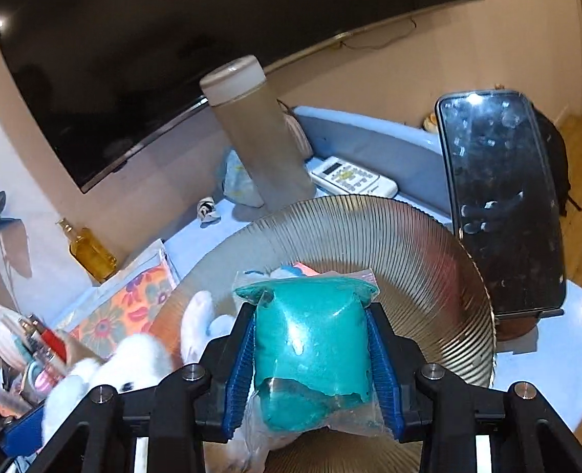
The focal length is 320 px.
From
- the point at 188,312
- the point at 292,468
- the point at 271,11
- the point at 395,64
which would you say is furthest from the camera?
the point at 395,64

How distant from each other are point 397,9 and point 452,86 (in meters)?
0.393

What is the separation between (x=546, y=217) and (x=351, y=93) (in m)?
0.525

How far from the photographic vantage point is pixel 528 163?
0.171 meters

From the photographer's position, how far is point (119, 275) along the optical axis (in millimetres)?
464

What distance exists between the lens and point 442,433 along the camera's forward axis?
0.168 feet

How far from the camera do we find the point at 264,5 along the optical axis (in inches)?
14.05

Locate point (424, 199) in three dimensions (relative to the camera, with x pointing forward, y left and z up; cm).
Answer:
(33.2, -14.9, 4.1)

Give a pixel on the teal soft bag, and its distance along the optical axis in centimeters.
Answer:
[310,339], 9.6 centimeters

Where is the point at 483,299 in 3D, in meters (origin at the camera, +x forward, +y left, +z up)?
(0.142, -0.101, -0.034)

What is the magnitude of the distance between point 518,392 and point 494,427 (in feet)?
0.037

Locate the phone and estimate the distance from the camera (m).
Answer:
(500, 201), 0.177 m

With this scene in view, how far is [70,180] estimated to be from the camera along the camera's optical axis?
0.416 meters

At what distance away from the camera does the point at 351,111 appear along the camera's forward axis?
0.620m

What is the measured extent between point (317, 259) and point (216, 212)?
22.7 centimetres

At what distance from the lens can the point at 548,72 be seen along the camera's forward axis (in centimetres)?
102.0

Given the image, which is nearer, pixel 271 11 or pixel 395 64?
pixel 271 11

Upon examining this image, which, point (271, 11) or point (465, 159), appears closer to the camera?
point (465, 159)

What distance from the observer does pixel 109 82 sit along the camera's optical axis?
0.312 m
